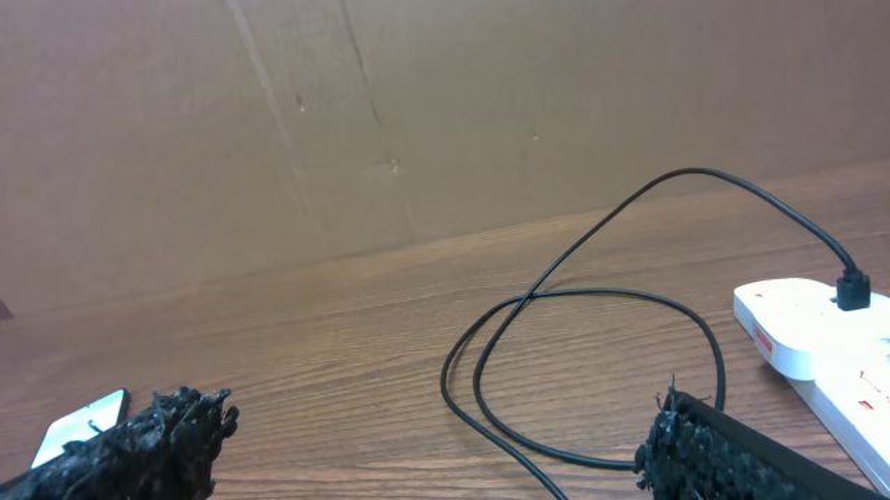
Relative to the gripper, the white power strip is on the right.
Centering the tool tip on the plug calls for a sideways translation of 9 in to the right.
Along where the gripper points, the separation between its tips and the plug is 6 in.
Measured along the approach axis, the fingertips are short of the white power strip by 6 in.
